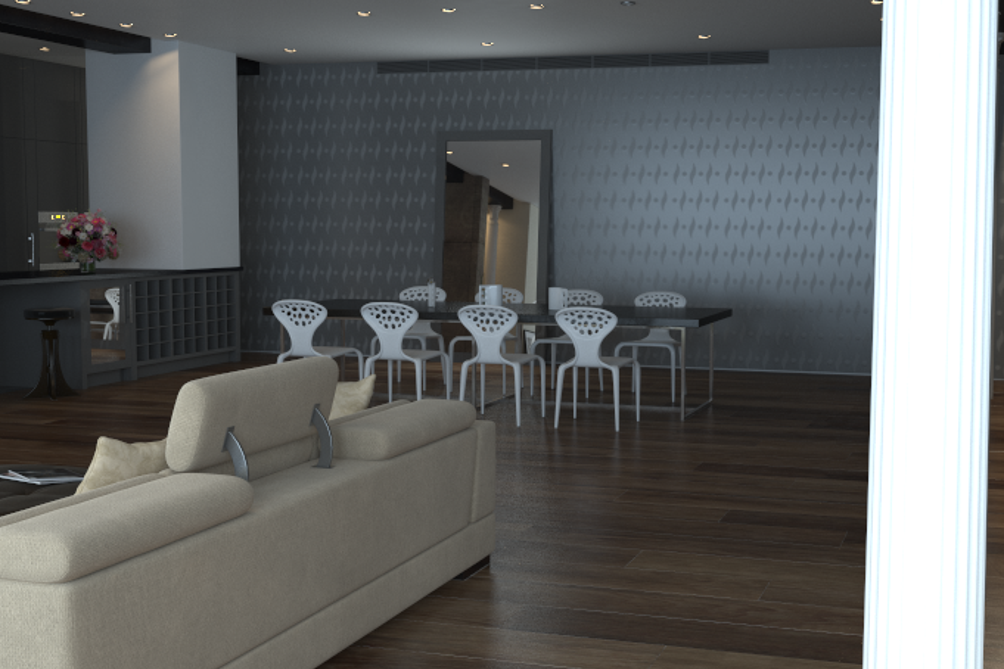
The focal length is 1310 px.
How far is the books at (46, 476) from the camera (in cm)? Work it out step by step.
Opposite edges: (0, 476), (82, 478)
Real size ≈ 32.7 cm
Size in pixels = √((82 − 0)² + (478 − 476)²) = 82 px
Depth = focal length × real size / size in pixels = 1310 × 32.7 / 82 = 522.4 cm
